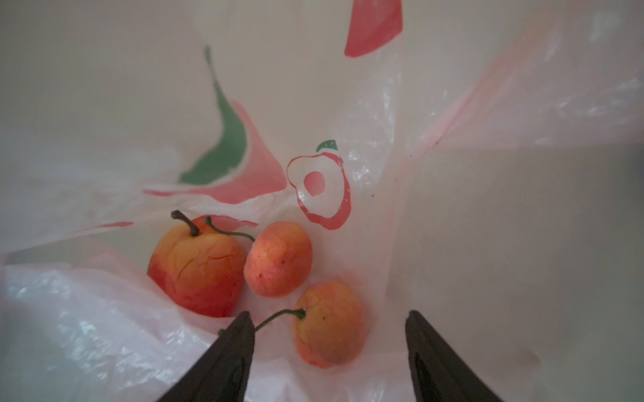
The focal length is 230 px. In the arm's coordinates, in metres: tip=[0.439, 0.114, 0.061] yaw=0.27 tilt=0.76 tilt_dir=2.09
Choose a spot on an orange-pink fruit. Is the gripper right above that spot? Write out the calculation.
Orange-pink fruit: at (278, 246)
Going straight down, the gripper lands at: (343, 304)
Gap right in the image ~ -0.038 m
Gap up in the image ~ 0.032 m
Image right, in the arm's axes = (cos(yaw), sin(yaw)) = (cos(0.27), sin(0.27)) = (0.964, 0.267)
Image up, in the arm's axes = (-sin(yaw), cos(yaw)) = (-0.267, 0.964)
Move = gap right * image right + gap up * image up = -0.038 * (0.964, 0.267) + 0.032 * (-0.267, 0.964) = (-0.045, 0.021) m
Goal = tip + move = (0.439, 0.114) + (-0.045, 0.021) = (0.394, 0.135) m
Distance to move = sqrt((-0.045)**2 + 0.021**2) = 0.050 m
Lined up (within 0.02 m)? 0.050 >= 0.02, so no
